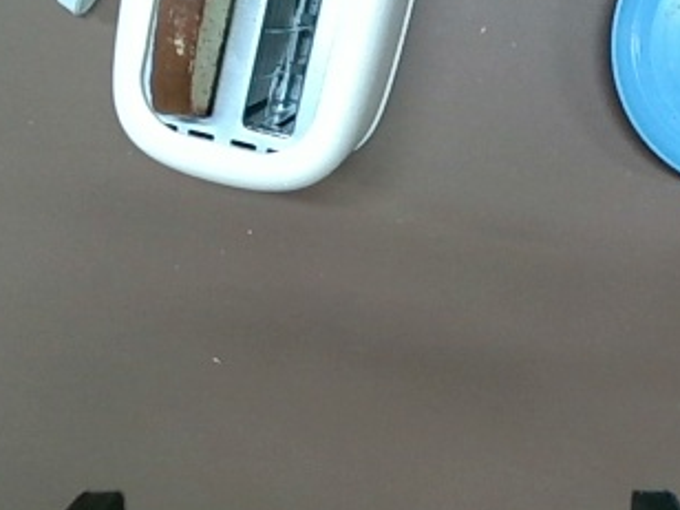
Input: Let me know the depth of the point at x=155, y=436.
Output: 66.7 centimetres
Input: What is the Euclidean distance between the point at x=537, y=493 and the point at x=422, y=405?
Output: 11.1 centimetres
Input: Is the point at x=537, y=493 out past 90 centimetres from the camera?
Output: Nope
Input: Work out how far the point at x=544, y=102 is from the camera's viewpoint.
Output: 56.3 centimetres
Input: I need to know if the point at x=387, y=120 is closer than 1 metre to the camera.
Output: Yep
